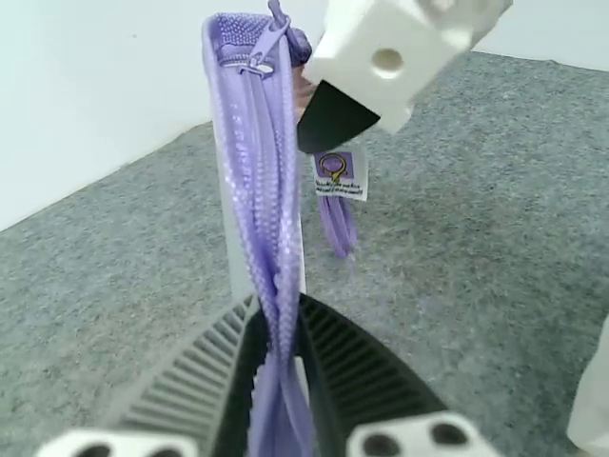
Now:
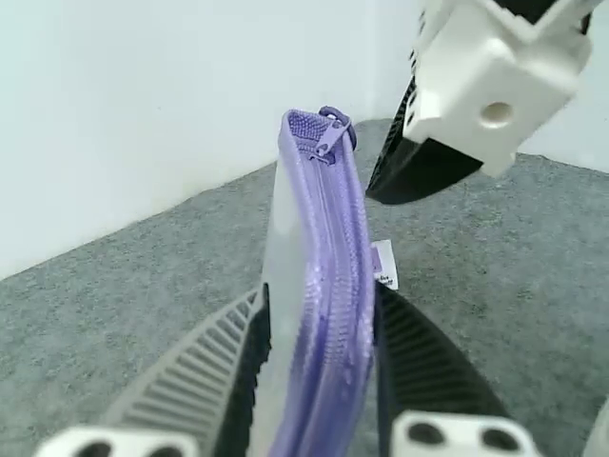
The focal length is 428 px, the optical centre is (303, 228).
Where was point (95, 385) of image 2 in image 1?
[103, 326]
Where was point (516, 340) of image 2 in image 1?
[524, 253]
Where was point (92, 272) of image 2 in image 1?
[89, 218]
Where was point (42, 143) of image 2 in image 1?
[16, 85]
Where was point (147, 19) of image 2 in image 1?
out of view
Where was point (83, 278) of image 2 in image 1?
[80, 224]
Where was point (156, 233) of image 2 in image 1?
[150, 174]
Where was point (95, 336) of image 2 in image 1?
[98, 280]
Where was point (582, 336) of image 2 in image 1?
[593, 245]
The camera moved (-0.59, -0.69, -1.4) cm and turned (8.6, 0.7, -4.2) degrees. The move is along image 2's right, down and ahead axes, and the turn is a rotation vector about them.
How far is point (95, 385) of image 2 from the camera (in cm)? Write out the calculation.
Match in image 1: (103, 326)
Lens distortion: small
Corrected for the turn = (103, 326) rotated by (-8.6, -0.7, 4.2) degrees = (78, 381)
Disparity in x = 78 - 95 = -17 px
Pixels from centre = 78 - 303 = -225 px
Depth = (focal length * move right - pixels from centre * move ahead) / disparity = (428 * (-0.59) - (-225) * (-1.4)) / (-17) = (-252.52 - 315) / (-17) = -567.52 / (-17) = 33.4 cm
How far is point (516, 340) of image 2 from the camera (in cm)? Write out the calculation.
Match in image 1: (524, 253)
Lens distortion: small
Corrected for the turn = (524, 253) rotated by (-8.6, -0.7, 4.2) degrees = (518, 334)
Disparity in y = 334 - 340 = -6 px, too small to triangulate
Depth by eye ~ 34.7 cm
